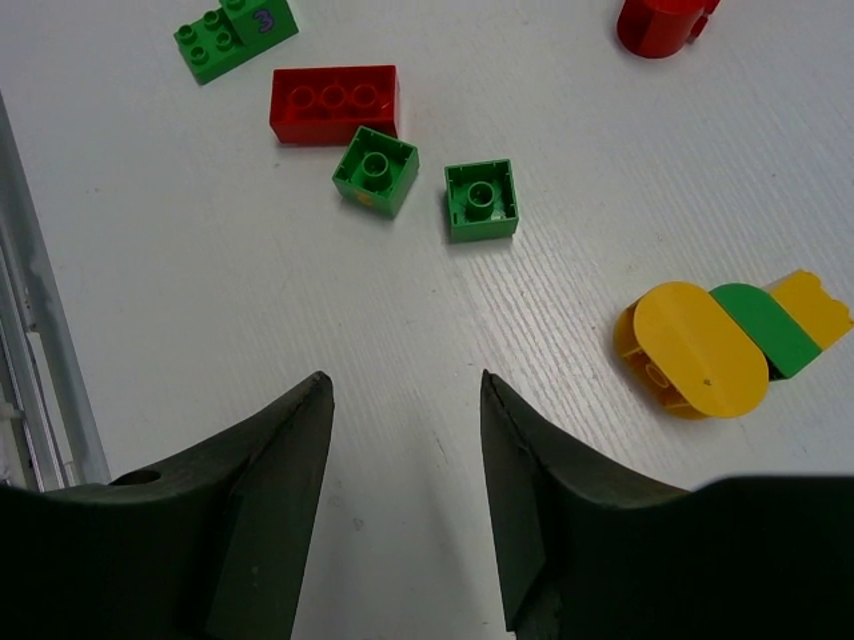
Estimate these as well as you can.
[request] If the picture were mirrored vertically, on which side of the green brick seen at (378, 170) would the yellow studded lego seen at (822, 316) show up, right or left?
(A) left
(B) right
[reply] (B) right
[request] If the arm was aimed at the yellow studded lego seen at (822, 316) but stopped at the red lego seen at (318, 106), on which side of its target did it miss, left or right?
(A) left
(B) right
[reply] (A) left
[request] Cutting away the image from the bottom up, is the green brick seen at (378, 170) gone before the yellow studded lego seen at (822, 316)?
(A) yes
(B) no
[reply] (B) no
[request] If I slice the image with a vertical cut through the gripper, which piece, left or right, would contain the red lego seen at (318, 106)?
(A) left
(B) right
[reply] (A) left
